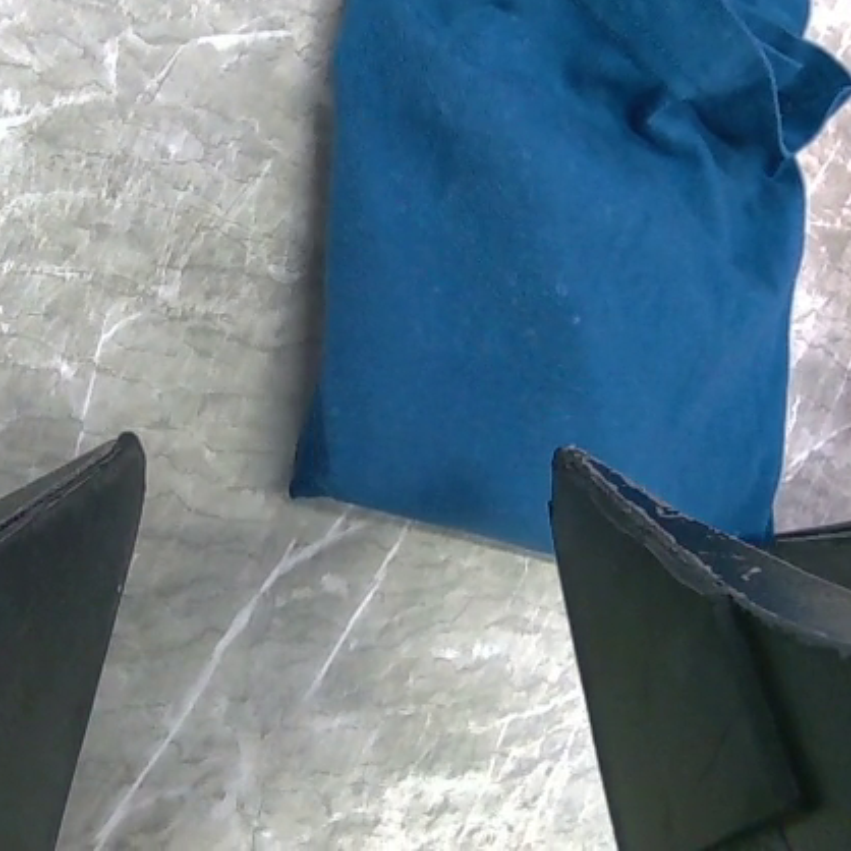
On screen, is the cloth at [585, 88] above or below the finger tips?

above

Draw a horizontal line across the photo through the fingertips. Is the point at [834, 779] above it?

no

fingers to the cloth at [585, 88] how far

0.151m

